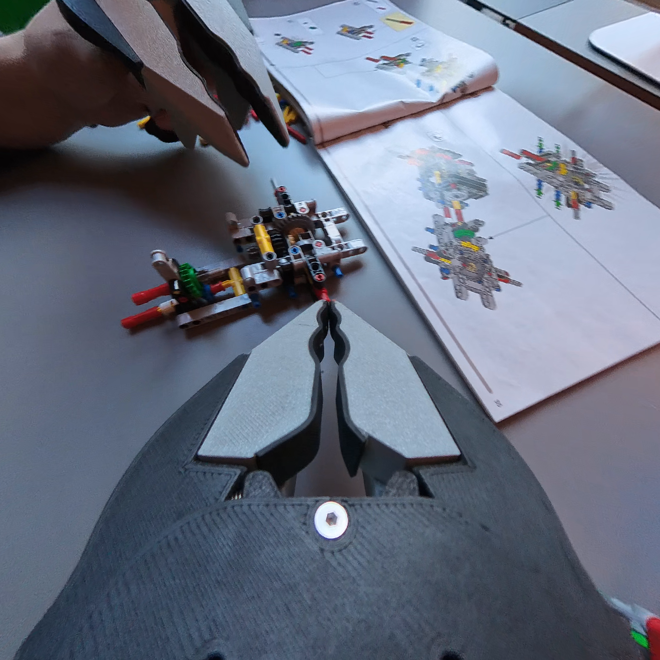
less depth (the spot at (601, 485) vs the spot at (542, 268)): spot at (601, 485)
farther of the spot at (333, 210) and the spot at (338, 31): spot at (338, 31)
camera range to the spot at (7, 490) (inches): 5.9
distance camera to the spot at (183, 18) (inches): 6.4
distance from the spot at (601, 485) to the spot at (338, 31) (inches): 19.4
